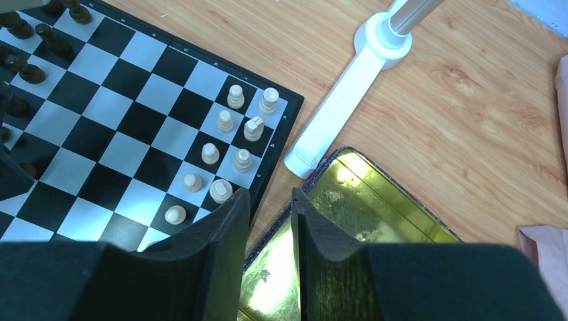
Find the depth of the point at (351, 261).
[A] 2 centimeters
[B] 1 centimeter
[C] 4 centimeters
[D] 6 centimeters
C
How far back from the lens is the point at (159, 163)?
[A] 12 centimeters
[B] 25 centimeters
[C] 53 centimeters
B
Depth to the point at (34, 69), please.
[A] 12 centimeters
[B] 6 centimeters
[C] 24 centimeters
C
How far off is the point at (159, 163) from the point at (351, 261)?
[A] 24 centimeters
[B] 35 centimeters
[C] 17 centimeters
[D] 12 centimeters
A
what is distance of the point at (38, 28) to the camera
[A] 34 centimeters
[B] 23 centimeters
B
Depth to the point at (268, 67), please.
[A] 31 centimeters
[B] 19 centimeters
A
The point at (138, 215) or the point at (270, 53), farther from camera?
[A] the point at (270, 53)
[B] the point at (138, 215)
A
